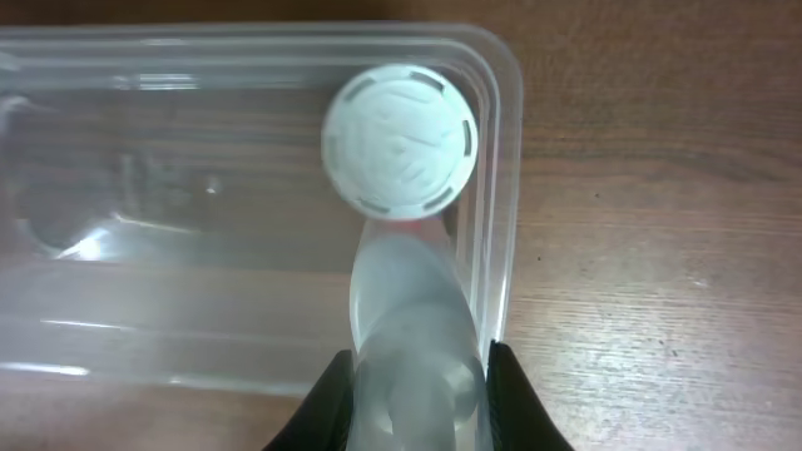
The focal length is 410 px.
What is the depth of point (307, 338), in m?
0.27
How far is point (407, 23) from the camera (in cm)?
21.5
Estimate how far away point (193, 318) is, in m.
0.28
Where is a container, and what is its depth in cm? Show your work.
Pixel: (182, 229)
Endpoints: (261, 25), (261, 391)
Span in pixels = 391 − 25 = 366 px
Real span ≈ 23.6 cm
Depth = focal length × real span ÷ span in pixels = 410 × 23.6 ÷ 366 = 26.4 cm
